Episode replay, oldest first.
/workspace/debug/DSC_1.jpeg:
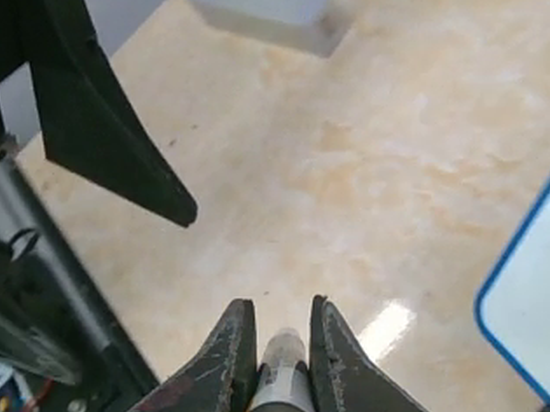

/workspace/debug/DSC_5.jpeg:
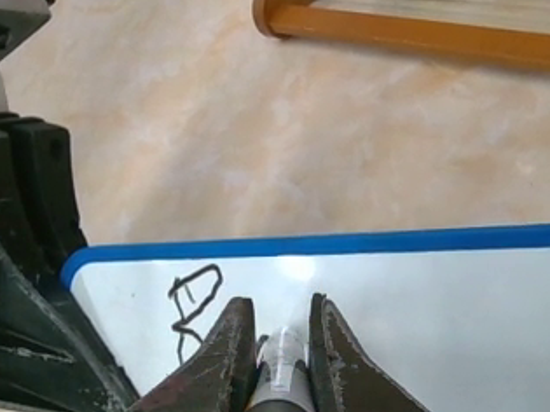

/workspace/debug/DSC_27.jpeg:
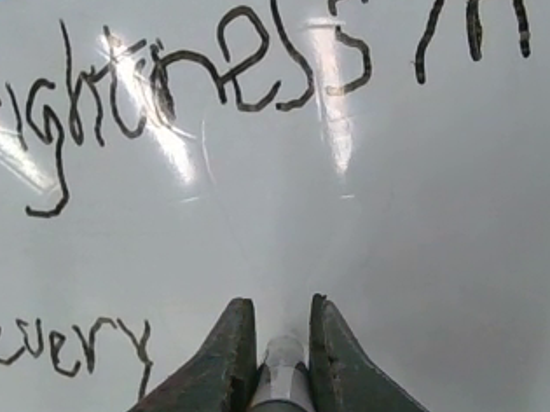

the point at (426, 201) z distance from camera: 18 cm
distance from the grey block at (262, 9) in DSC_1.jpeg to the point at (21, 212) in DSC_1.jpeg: 33 cm
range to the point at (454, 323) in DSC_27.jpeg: 19 cm
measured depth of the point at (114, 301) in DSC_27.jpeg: 23 cm
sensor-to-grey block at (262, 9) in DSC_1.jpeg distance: 64 cm
